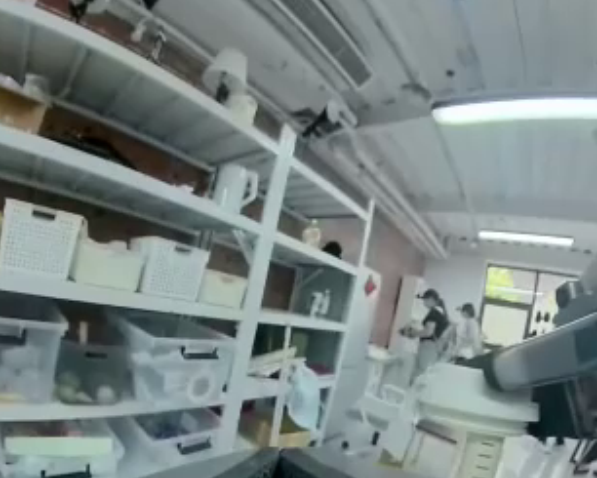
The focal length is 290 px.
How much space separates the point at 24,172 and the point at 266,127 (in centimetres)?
167.0

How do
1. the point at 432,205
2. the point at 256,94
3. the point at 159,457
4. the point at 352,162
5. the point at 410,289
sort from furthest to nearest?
the point at 410,289 → the point at 432,205 → the point at 352,162 → the point at 256,94 → the point at 159,457

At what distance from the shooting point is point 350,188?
327.9cm

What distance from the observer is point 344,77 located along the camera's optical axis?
1858 mm

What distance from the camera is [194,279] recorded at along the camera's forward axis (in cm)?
112.8

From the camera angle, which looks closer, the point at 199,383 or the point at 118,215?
the point at 199,383

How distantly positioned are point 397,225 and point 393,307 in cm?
120.5

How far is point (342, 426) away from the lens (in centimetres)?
223.9

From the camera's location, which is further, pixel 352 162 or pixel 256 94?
pixel 352 162

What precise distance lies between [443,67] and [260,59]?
1.219m

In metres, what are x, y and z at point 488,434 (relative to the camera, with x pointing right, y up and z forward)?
(0.117, -0.109, 0.136)

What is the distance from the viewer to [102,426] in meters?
0.848

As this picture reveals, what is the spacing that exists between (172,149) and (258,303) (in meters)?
1.039

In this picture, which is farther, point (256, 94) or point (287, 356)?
point (256, 94)

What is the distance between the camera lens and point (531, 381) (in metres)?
0.126

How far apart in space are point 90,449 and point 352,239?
9.831 ft

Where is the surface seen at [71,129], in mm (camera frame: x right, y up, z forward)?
(-1126, 613, 1268)

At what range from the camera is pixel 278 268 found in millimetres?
2371

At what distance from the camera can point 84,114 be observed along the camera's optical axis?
1288 mm

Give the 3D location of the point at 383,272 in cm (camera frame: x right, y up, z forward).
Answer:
(115.0, -42.5, 394.5)

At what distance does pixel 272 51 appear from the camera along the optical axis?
1750 millimetres

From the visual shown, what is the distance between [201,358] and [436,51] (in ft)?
7.404

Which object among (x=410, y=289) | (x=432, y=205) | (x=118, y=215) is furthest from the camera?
(x=410, y=289)
